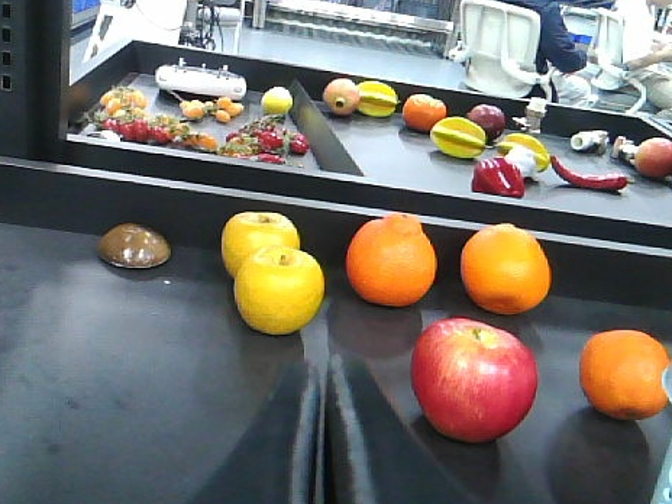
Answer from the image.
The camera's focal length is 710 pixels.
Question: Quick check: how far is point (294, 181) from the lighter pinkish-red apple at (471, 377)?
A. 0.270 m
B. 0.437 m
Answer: B.

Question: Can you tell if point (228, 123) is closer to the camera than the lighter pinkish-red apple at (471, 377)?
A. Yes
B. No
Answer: B.

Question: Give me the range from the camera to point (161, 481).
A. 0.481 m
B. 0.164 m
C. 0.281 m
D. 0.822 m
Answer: A.

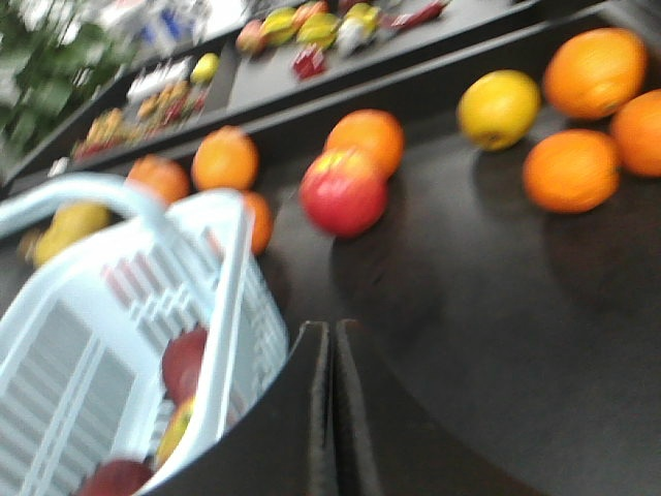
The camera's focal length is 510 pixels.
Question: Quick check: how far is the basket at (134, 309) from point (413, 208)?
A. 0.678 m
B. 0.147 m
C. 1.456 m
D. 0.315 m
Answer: D.

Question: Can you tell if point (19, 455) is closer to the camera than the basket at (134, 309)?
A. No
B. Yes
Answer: B.

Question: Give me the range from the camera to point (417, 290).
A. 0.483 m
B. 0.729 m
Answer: A.

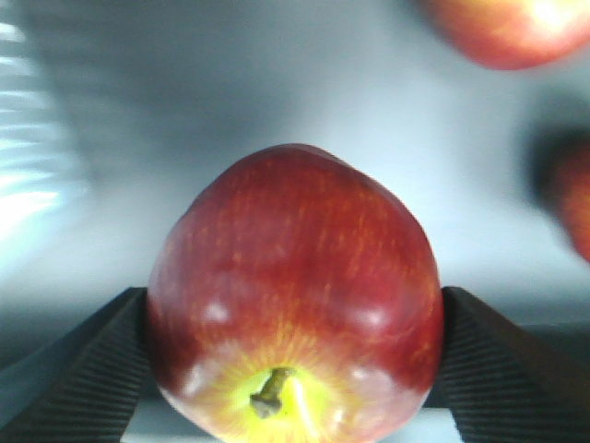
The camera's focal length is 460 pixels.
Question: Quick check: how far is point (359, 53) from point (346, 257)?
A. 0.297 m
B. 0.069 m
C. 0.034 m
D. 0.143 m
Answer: D.

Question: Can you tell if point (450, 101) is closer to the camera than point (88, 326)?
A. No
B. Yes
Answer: A.

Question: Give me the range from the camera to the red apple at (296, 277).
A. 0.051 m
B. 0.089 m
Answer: B.

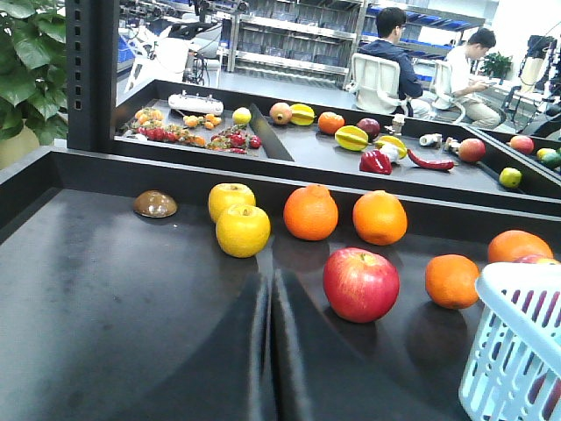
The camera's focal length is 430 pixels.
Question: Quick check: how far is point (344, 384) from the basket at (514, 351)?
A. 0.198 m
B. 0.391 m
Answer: B.

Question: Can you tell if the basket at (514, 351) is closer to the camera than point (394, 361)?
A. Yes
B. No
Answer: A.

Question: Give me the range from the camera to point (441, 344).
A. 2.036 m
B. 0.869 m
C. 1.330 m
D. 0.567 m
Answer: D.

